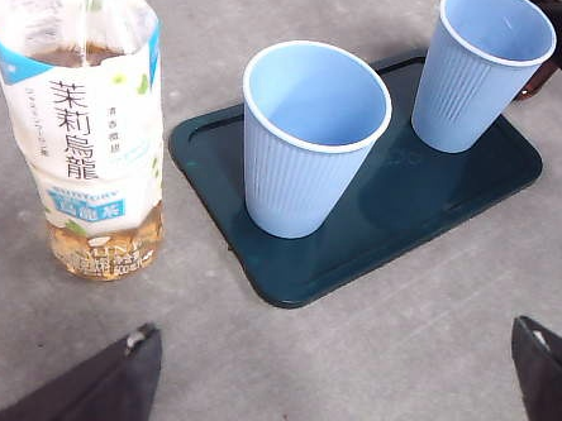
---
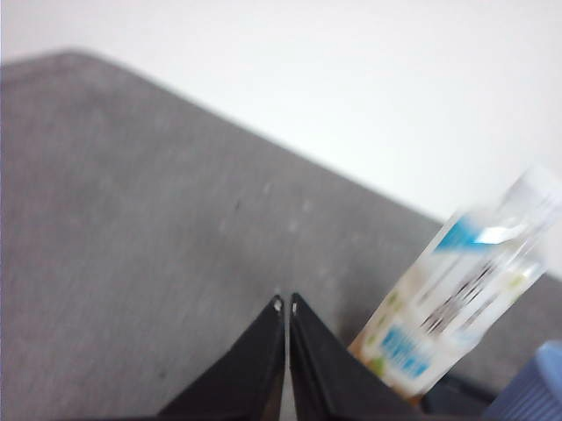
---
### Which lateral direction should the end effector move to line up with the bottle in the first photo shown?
left

